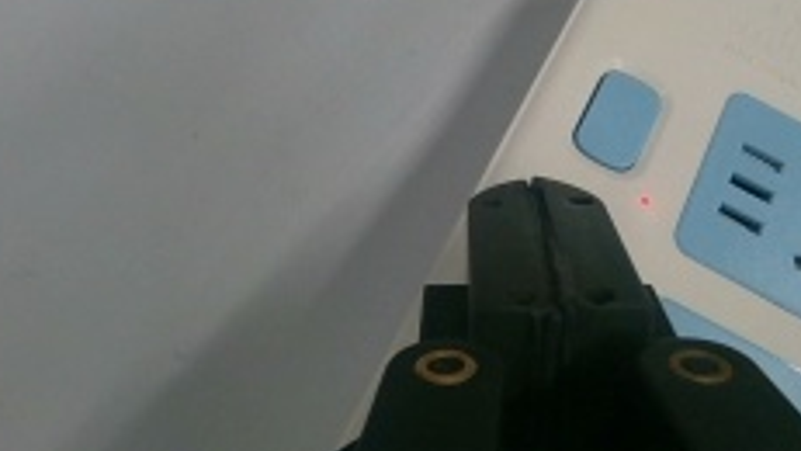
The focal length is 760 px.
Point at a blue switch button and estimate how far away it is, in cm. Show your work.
Location: (618, 116)
Edges: (586, 105), (651, 137)
Size in pixels = √((651 - 586)² + (137 - 105)²) = 72 px
True size ≈ 1.2 cm
Depth = focal length × true size / size in pixels = 760 × 1.2 / 72 = 12.7 cm
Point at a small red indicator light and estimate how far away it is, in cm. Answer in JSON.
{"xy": [643, 199], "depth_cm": 12.4}
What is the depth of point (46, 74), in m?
0.144
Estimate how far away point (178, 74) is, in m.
0.148
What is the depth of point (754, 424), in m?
0.064
